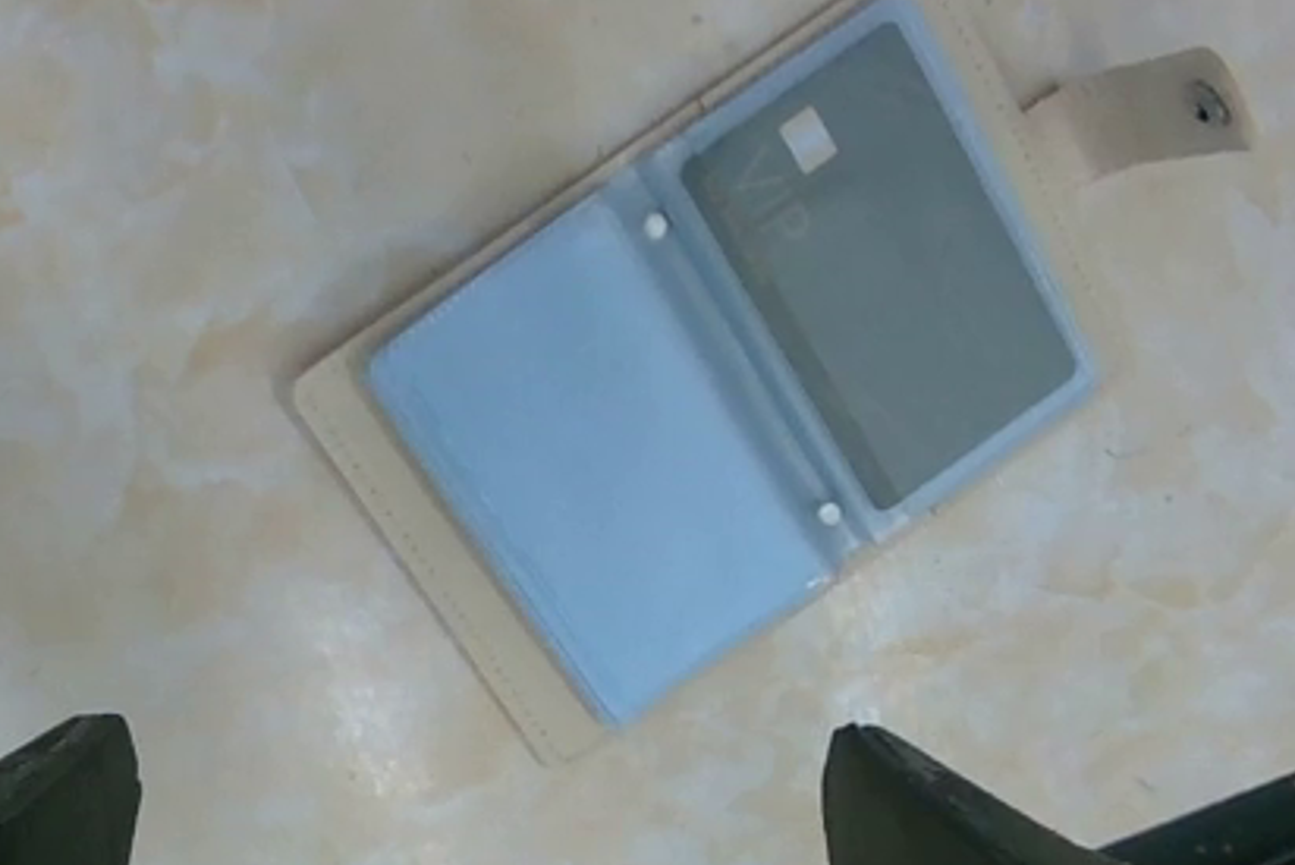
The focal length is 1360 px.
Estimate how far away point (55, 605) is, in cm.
27.7
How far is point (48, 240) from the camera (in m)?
0.26
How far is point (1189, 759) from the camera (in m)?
0.33
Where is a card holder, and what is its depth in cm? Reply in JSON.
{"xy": [592, 460], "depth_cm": 27.8}
